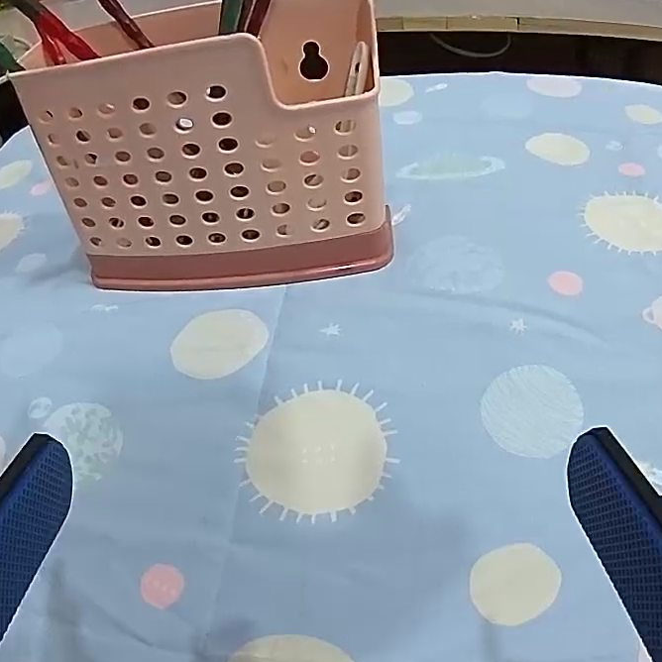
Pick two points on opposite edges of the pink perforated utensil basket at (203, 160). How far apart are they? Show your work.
Actual size ≈ 15.9 cm
Opposite edges: (187, 6), (225, 286)
Size in the image = √((225 - 187)² + (286 - 6)²) = 283 px
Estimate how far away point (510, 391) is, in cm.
27.0
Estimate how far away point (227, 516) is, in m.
0.24
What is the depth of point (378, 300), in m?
0.32
